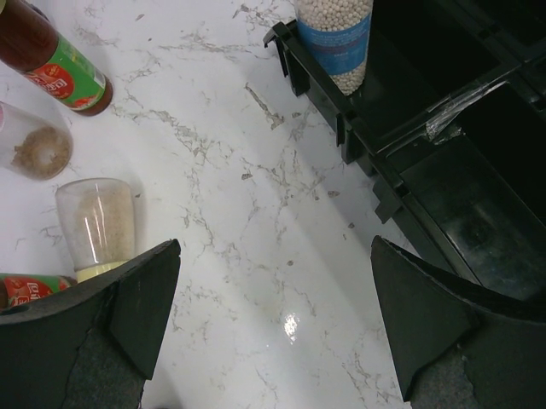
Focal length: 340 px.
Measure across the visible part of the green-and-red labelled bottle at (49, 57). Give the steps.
True span: about 4.9 cm
Edge pixels: (32, 80), (65, 39)
Span in the image = sqrt((65 - 32)^2 + (80 - 39)^2) = 53 px
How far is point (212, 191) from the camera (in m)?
0.329
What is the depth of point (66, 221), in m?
0.289
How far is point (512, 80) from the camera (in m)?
0.229
